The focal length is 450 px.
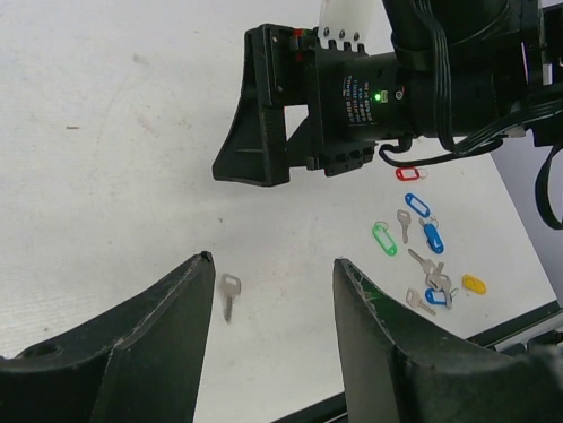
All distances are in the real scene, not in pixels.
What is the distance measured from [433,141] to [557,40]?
54.8 centimetres

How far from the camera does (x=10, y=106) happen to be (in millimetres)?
446

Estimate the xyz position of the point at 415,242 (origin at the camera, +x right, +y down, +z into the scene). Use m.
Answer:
(0.194, 0.045, 0.642)

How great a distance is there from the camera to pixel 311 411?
0.471 metres

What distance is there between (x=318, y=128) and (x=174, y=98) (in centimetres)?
30.5

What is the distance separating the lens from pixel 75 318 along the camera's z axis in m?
0.400

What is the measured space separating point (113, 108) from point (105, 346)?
47.2cm

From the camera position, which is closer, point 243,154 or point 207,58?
point 243,154

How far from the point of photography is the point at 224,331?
0.460 metres

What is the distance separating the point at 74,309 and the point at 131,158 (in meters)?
0.169

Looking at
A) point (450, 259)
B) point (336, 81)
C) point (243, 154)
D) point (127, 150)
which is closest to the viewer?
point (336, 81)

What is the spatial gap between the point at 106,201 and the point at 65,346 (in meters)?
0.404

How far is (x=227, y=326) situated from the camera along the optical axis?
0.463 metres

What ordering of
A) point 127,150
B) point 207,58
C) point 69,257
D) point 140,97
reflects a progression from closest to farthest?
point 69,257 → point 127,150 → point 140,97 → point 207,58

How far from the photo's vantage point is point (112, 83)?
510 mm

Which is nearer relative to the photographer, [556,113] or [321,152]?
[556,113]

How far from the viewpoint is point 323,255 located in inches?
21.91

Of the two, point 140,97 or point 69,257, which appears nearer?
point 69,257

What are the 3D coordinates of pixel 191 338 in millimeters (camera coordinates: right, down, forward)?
(-24, 35, 121)

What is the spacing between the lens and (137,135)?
499 millimetres

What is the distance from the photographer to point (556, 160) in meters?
0.777

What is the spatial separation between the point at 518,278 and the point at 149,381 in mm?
764

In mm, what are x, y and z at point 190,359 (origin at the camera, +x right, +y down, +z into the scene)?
(-24, 40, 120)
